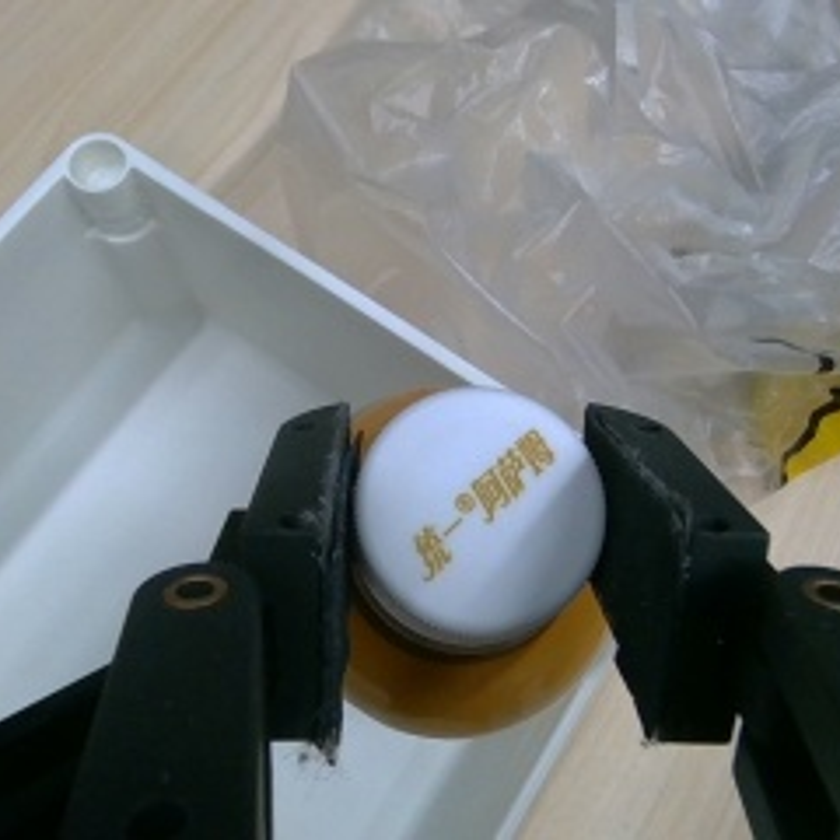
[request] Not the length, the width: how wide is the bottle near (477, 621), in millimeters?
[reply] About 28 mm.
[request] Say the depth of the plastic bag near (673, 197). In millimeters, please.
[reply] It's roughly 219 mm from the lens.
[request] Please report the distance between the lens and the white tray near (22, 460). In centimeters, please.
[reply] It's 26.1 cm away.
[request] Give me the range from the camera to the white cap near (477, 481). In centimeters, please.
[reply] Roughly 9.1 cm from the viewpoint.
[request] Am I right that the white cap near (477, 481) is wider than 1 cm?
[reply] Yep.
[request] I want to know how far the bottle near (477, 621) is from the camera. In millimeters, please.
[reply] Estimated at 87 mm.
